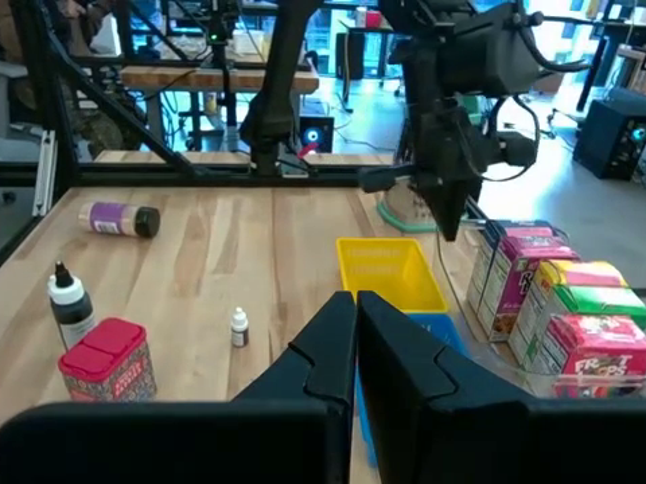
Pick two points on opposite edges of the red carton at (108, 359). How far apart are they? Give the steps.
Real span ≈ 7.3 cm
Endpoints: (59, 361), (149, 358)
Span in the image = sqrt((149 - 59)^2 + (361 - 358)^2) = 90 px
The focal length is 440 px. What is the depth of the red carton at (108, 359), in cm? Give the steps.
Distance = focal length * real span / span in the image = 440 * 7.3 / 90 = 35.7 cm
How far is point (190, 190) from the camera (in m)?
0.820
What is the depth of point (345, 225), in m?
0.739
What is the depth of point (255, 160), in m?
0.845
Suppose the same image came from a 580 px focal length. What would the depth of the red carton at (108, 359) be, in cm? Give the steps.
Distance = focal length * real span / span in the image = 580 * 7.3 / 90 = 47.0 cm
